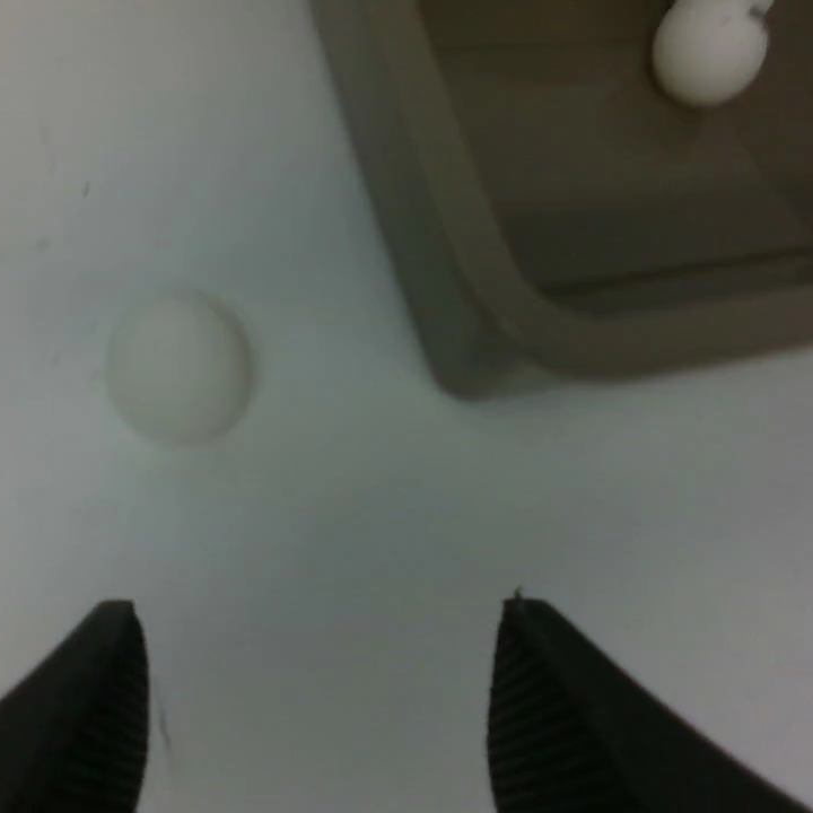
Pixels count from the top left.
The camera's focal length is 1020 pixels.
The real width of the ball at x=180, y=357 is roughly 1.7 inches.
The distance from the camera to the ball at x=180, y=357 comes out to 12.3 inches.
